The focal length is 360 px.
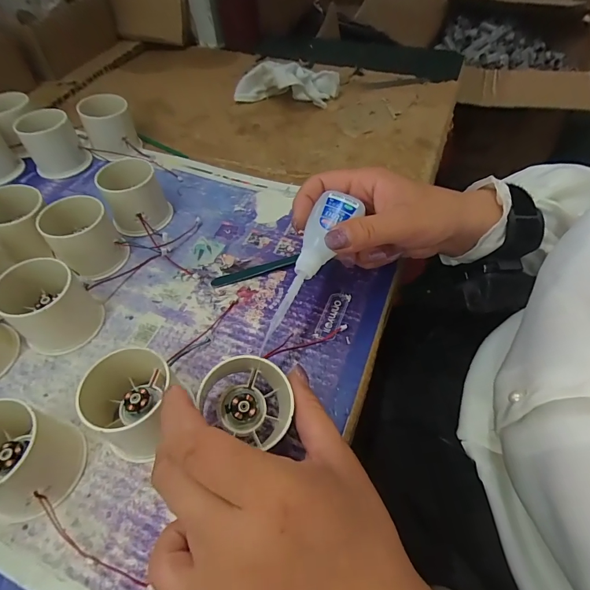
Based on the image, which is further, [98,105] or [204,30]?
[204,30]

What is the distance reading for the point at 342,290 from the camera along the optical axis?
303 millimetres

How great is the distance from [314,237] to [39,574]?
0.804 ft

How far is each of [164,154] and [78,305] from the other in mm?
221

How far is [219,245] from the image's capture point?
338 millimetres

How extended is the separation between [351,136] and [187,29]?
46.1 cm

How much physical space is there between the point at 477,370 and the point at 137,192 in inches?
12.79

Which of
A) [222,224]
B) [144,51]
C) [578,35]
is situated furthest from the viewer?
[578,35]

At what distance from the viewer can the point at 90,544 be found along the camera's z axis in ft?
0.66

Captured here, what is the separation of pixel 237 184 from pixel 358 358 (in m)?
0.24

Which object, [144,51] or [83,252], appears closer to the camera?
[83,252]

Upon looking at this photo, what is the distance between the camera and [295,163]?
0.41m

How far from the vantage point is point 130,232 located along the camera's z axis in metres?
0.34

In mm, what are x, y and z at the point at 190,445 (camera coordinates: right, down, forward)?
(-42, 60, 146)

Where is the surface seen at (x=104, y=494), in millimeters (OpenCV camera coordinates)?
(-113, 118, 215)

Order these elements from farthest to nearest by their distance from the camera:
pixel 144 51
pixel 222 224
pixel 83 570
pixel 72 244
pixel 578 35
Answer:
pixel 578 35, pixel 144 51, pixel 222 224, pixel 72 244, pixel 83 570

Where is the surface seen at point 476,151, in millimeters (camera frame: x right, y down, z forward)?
(603, -477, 1210)

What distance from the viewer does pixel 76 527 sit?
0.21 meters

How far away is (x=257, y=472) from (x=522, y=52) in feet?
6.02

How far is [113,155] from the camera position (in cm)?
40.1

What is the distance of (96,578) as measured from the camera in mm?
193

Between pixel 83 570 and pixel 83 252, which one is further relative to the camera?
pixel 83 252

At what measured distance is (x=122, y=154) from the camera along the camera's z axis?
0.41 metres
